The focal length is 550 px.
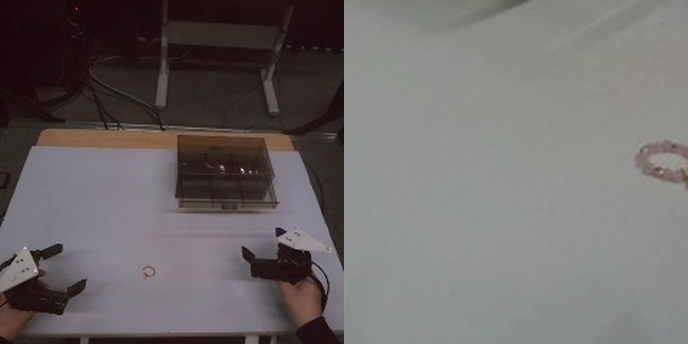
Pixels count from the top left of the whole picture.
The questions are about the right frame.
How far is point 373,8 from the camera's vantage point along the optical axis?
0.346 m

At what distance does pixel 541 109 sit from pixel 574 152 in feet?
0.117

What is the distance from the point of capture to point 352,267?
7.26 inches

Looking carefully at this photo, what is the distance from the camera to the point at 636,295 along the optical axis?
189 mm

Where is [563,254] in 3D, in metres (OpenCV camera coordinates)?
(0.017, 0.030, 0.200)

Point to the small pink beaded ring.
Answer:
[671,162]

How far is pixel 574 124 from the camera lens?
0.266 meters

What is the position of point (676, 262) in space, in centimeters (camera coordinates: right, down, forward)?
(5.8, 3.3, 20.4)

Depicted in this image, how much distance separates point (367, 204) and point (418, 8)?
187 millimetres

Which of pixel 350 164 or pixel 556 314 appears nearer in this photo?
pixel 556 314

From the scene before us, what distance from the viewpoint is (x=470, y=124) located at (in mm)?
257

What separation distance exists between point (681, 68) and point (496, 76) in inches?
4.32

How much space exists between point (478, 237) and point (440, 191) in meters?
0.029

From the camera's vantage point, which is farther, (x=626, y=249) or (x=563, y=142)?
(x=563, y=142)

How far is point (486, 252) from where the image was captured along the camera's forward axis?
0.197 metres

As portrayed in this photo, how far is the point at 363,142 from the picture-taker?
0.783 feet

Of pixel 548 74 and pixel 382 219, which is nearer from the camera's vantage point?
pixel 382 219

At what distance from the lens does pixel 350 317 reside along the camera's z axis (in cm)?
16.9
